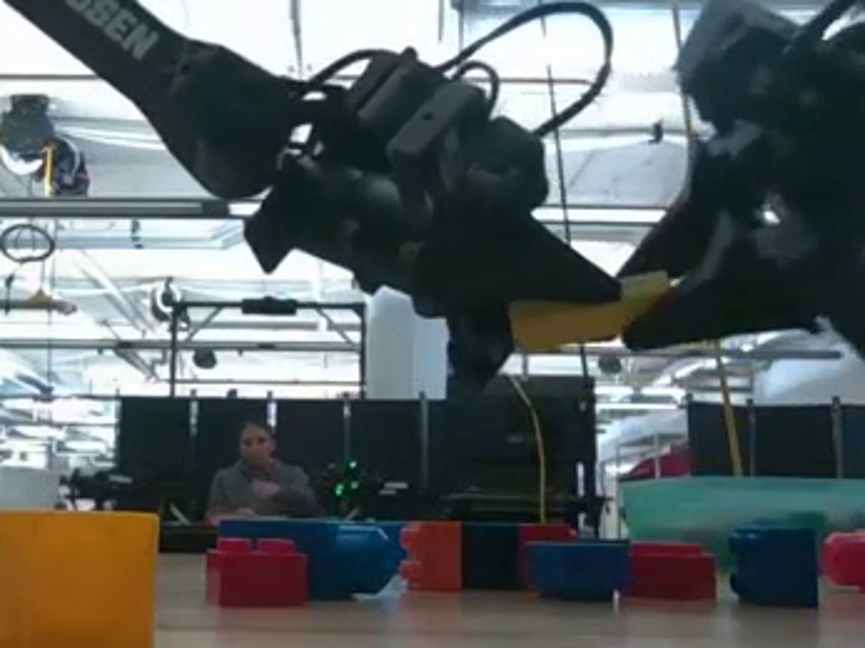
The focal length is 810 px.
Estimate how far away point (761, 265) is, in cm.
28.1
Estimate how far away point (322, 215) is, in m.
0.449
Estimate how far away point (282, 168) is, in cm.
51.3
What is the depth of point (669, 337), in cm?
36.4
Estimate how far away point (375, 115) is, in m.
0.467
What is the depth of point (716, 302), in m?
0.344
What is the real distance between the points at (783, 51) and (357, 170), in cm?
22.7
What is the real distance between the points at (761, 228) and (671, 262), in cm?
10.5
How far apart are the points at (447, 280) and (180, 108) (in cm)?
17.2
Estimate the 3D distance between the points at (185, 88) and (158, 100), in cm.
1.9
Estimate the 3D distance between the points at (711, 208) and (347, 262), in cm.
18.3
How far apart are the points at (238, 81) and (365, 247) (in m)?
0.114
